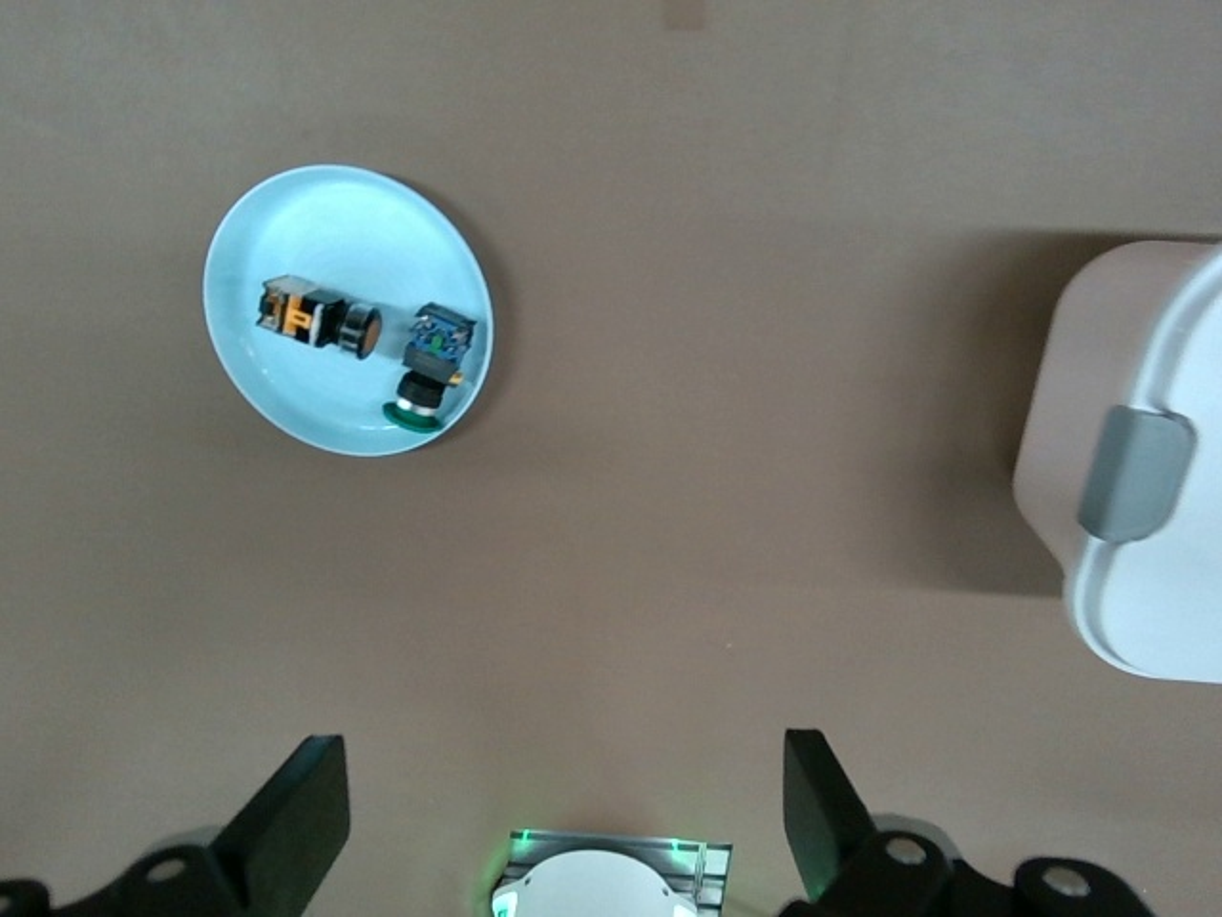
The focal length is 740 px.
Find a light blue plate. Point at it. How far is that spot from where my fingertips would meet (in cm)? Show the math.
Where the fingertips would meet: at (570, 746), depth ≈ 16.4 cm
Light blue plate: at (340, 228), depth ≈ 46.3 cm
Forward = object depth - fingertip depth = 46.3 - 16.4 = 29.9 cm
Right of the fingertips ≈ -16.3 cm
Down from the fingertips ≈ -21.2 cm
Distance = sqrt(forward^2 + right^2 + down^2) = sqrt(29.9^2 + (-16.3)^2 + (-21.2)^2) = 40.1 cm
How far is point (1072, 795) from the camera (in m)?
0.619
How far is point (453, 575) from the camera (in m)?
0.561
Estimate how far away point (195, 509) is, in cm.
54.9
